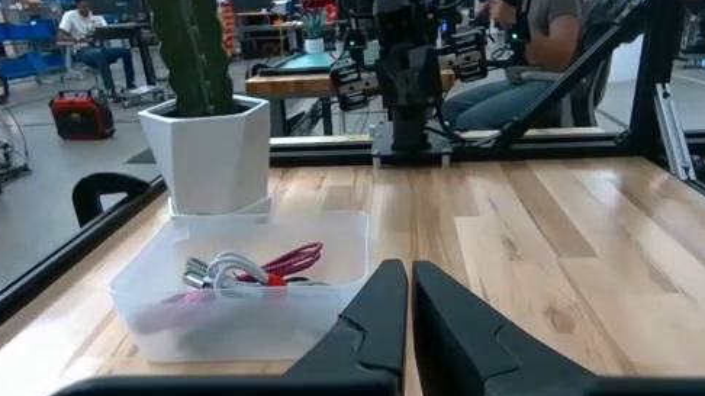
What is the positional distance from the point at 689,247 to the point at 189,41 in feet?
1.86

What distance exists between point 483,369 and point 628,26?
75.1 centimetres

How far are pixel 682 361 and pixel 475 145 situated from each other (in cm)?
47.1

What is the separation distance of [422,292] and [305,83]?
1699 mm

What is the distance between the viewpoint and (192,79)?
53.5 centimetres

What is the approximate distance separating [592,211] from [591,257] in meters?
0.12

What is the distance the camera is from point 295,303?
1.091 feet

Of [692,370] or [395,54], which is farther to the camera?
[395,54]

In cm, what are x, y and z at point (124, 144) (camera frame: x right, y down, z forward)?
(-197.6, -46.6, 416.6)

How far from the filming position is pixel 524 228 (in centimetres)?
52.3

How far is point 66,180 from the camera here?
11.113 feet

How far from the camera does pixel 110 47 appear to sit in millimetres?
4995

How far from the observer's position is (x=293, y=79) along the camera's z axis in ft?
5.77

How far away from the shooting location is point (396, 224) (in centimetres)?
55.6

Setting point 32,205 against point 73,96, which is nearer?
point 32,205

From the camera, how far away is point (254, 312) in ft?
1.11

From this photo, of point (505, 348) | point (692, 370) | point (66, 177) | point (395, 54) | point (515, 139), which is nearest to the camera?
point (505, 348)

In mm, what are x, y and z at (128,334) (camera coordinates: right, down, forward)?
(-187, 114, 400)

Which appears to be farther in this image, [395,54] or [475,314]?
[395,54]

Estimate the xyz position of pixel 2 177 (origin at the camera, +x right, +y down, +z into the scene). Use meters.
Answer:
(-2.526, -0.147, 3.494)

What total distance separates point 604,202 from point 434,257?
0.25 m

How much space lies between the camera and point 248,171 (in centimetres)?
55.9

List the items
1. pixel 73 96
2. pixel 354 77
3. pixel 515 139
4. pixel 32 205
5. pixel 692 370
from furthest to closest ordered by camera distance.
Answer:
pixel 73 96, pixel 32 205, pixel 515 139, pixel 354 77, pixel 692 370
